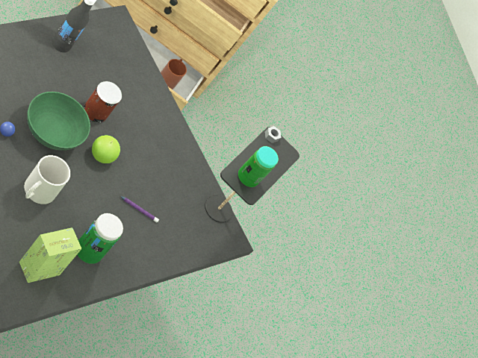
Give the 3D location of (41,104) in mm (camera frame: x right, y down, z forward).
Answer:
(-546, -208, 3690)

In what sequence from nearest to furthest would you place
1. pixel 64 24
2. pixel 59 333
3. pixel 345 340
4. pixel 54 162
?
1. pixel 54 162
2. pixel 64 24
3. pixel 59 333
4. pixel 345 340

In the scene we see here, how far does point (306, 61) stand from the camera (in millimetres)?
5209

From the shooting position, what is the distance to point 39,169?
3.571 metres

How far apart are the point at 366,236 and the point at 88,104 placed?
150.9cm

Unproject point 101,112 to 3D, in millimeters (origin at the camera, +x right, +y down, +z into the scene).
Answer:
(-386, -187, 3739)

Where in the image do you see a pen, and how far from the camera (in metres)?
(140, 209), 3.694 metres

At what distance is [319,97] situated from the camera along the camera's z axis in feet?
16.874

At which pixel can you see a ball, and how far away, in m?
[7,129], 3.587 m

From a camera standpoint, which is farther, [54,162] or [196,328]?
[196,328]

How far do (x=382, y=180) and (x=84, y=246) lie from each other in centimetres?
186.3

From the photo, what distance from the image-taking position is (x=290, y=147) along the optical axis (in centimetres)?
372.4

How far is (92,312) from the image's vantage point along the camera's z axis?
4187 mm

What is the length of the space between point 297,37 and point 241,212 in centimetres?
91.4

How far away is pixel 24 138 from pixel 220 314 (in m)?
1.091

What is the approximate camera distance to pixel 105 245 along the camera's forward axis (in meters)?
3.455

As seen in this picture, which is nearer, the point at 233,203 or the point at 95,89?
the point at 95,89

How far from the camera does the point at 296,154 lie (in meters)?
3.722

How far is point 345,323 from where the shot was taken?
182.94 inches
